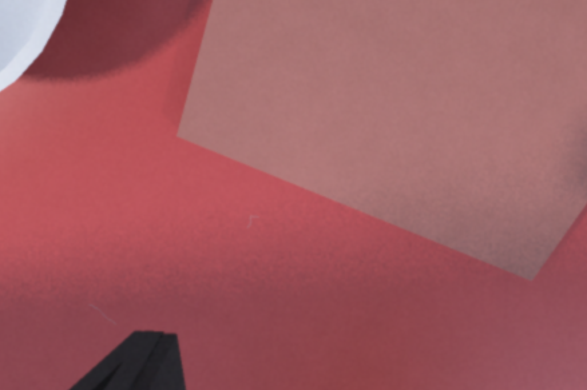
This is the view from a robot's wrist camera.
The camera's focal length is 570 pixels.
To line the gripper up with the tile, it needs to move one centimetre to the right.
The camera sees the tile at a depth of fourteen centimetres.
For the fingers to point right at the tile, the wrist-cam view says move up.
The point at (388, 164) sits eight centimetres from the gripper's fingertips.
